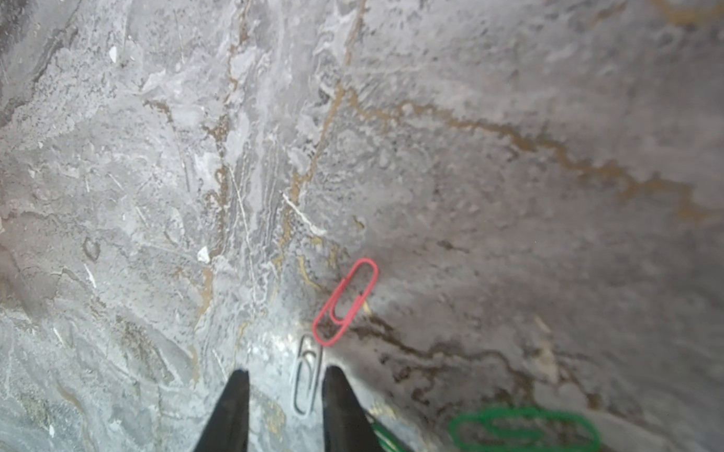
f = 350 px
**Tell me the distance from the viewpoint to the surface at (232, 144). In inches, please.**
4.3 in

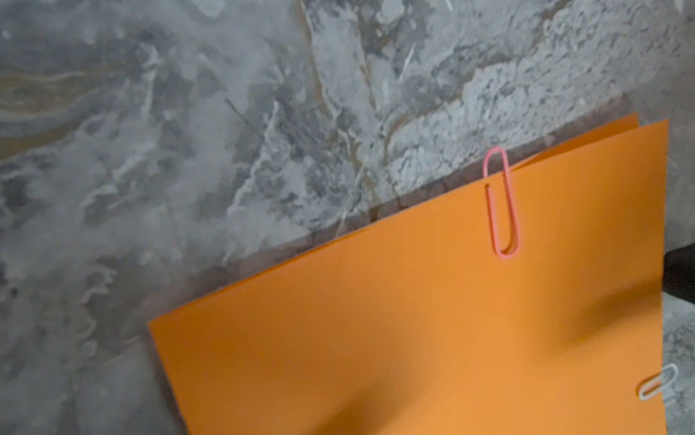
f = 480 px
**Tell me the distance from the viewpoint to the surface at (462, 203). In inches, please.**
4.6 in

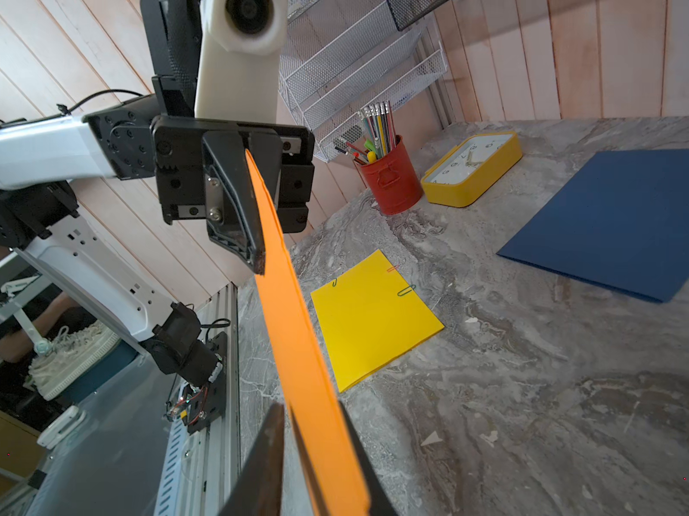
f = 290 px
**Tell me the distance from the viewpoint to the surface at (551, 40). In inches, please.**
20.4 in

